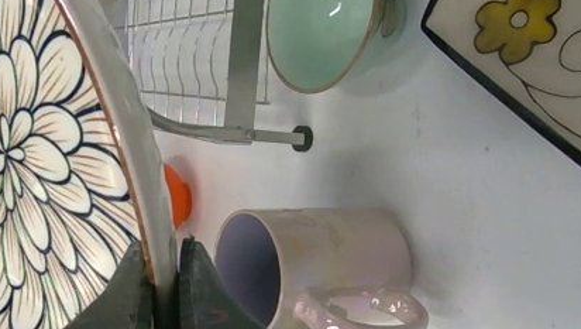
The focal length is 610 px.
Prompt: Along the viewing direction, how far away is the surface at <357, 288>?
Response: approximately 41.0 cm

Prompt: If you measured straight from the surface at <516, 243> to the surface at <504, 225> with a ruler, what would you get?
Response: approximately 1.3 cm

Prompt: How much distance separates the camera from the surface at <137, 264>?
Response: approximately 11.7 cm

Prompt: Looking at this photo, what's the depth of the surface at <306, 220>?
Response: approximately 41.3 cm

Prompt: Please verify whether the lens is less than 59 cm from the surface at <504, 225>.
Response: yep

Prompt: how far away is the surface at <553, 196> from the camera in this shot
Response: approximately 37.3 cm

